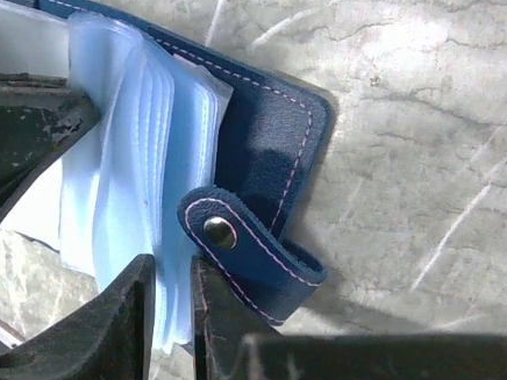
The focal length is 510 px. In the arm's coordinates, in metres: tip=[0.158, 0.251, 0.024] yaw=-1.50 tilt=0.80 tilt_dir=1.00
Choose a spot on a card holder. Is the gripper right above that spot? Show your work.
Card holder: at (275, 129)
Spot straight below the gripper: (177, 266)
Error right in the picture ~ 0.023 m
Error up in the picture ~ 0.043 m
Picture right, in the arm's axes = (cos(yaw), sin(yaw)) = (cos(-1.50), sin(-1.50)) = (0.071, -0.997)
Picture up, in the arm's axes = (-sin(yaw), cos(yaw)) = (0.997, 0.071)
Move = error right * picture right + error up * picture up = 0.023 * (0.071, -0.997) + 0.043 * (0.997, 0.071) = (0.045, -0.020) m
New position = tip + move = (0.158, 0.251) + (0.045, -0.020) = (0.203, 0.231) m
Length of the move = sqrt(0.045**2 + (-0.020)**2) = 0.049 m
Lined up (within 0.02 m)? 0.049 >= 0.02, so no
